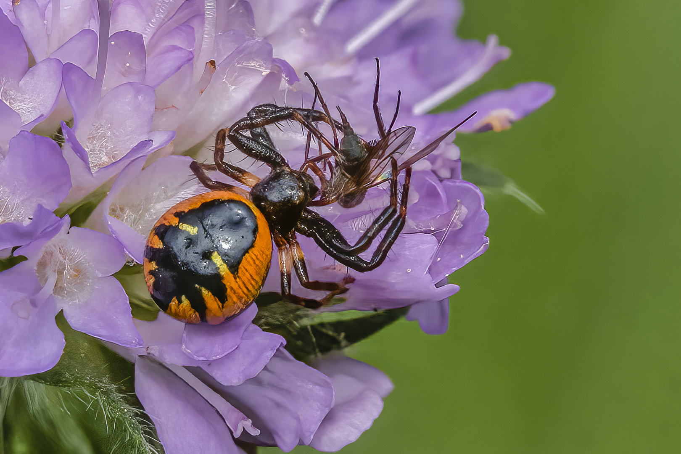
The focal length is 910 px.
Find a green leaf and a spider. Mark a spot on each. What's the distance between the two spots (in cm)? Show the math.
Green leaf: pixel (318, 325), depth ≈ 3.9 cm
Spider: pixel (241, 227), depth ≈ 3.3 cm
Gap in the image plane ≈ 0.5 cm
Depth gap = 3.9 - 3.3 = 0.6 cm
Distance = √(gap in the image plane² + depth gap²) = √(0.5² + 0.6²) = 0.8 cm
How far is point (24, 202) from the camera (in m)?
0.031
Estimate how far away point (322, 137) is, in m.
0.037
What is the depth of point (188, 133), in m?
0.037
